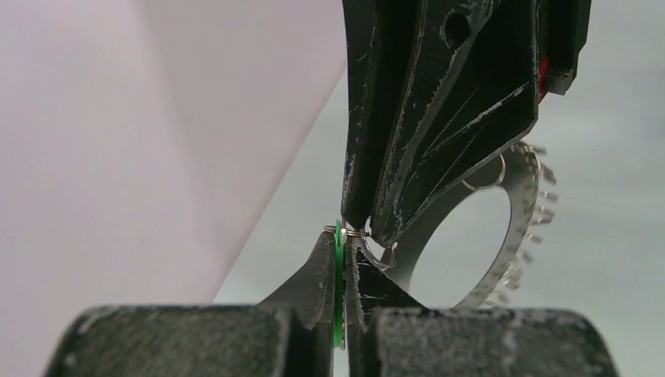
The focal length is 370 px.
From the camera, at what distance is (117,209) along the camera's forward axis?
2.055 feet

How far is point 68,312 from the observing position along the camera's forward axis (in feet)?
1.985

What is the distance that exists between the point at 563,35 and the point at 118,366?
0.155 m

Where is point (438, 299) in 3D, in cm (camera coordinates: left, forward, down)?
(-13.5, 46.4, 14.0)

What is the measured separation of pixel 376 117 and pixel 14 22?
613mm

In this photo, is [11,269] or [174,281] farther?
[174,281]

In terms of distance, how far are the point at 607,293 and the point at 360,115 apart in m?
0.368

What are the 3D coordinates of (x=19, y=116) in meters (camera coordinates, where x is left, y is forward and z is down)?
(0.434, 0.532, -0.100)

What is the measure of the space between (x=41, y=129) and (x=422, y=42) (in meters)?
0.626

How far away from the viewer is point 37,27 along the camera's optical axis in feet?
1.737

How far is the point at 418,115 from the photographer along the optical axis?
0.394 ft

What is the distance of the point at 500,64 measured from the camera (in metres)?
0.127

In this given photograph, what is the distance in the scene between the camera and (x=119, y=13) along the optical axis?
587 millimetres

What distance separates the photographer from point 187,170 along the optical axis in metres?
0.691

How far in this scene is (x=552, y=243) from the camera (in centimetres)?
41.2

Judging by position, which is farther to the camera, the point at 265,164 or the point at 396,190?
the point at 265,164

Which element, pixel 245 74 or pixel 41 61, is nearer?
pixel 41 61

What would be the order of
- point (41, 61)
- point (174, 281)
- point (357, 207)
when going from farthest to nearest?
point (174, 281), point (41, 61), point (357, 207)

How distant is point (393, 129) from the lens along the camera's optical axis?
13.0 cm

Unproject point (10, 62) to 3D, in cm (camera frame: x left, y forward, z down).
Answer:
(43.3, 51.8, -16.9)

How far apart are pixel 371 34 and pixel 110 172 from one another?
0.614 metres

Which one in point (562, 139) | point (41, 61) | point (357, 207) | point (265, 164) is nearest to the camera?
point (357, 207)

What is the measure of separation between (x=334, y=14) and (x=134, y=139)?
1.662 feet
